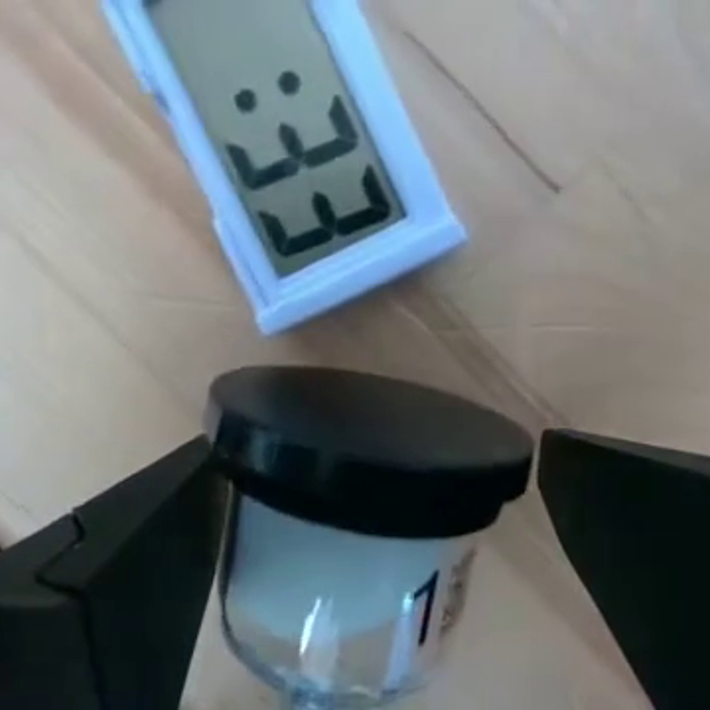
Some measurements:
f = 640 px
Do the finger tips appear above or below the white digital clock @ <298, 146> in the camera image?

below

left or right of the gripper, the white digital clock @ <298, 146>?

left

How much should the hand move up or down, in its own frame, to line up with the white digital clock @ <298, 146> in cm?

up by 5.1

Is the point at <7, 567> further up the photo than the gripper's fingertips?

no

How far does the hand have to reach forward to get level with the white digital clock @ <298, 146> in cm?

0.7

